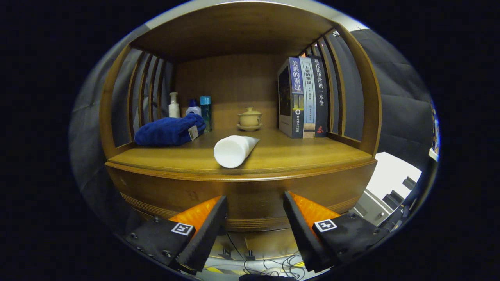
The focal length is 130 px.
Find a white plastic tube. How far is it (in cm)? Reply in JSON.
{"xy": [234, 150], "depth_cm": 14.0}
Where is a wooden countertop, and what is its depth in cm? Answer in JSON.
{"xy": [312, 154], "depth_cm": 18.9}
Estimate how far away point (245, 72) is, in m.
0.434
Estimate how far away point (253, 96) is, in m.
0.472
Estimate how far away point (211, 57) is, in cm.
40.2
